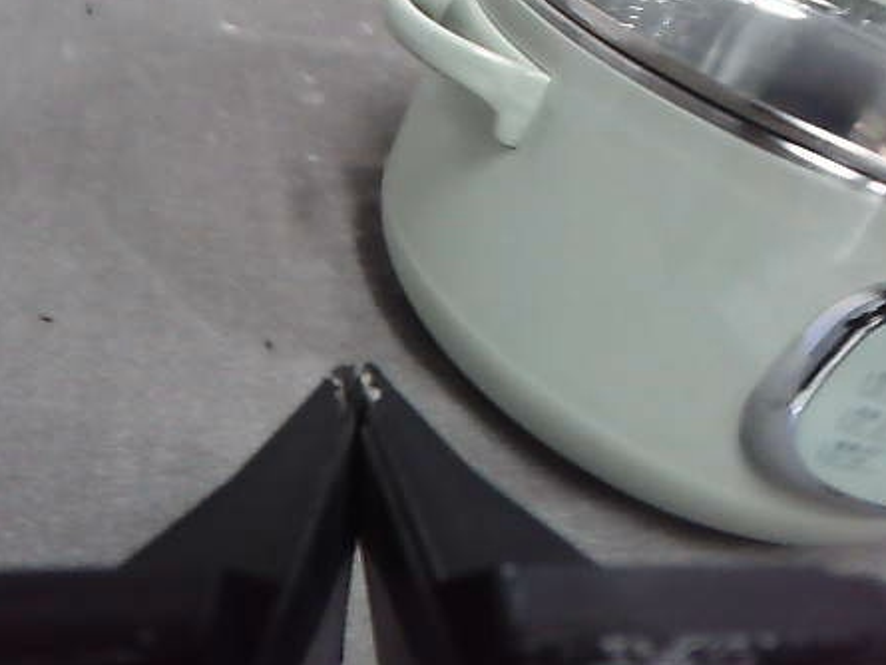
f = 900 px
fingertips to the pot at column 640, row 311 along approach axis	11.2 cm
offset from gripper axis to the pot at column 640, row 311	right by 8.0 cm; down by 4.3 cm
